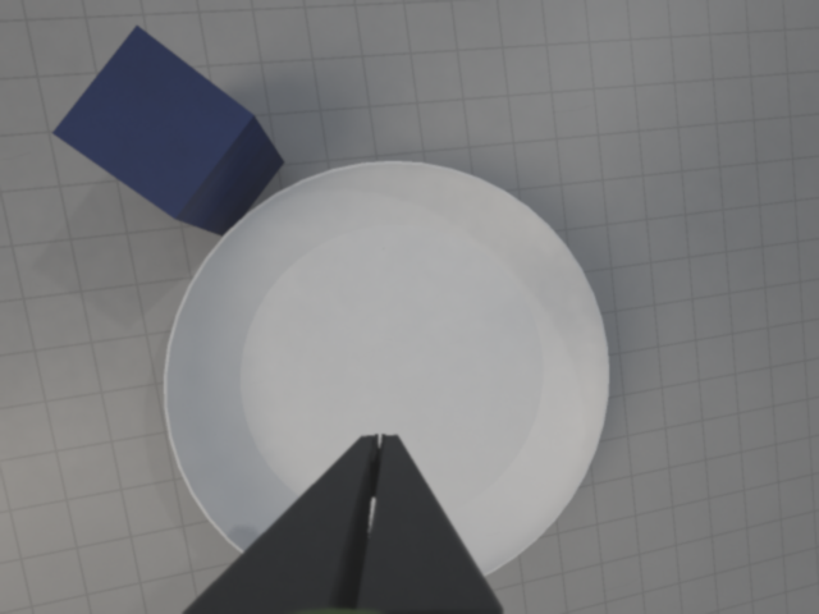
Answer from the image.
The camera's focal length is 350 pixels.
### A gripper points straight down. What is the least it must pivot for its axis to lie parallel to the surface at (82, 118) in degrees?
90

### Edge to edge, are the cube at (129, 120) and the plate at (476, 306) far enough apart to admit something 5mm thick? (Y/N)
Y

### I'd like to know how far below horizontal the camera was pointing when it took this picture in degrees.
82

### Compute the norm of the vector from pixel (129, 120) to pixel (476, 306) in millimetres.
194

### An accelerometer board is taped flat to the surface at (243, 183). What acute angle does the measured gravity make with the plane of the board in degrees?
0

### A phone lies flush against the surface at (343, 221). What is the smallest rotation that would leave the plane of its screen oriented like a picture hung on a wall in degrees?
65

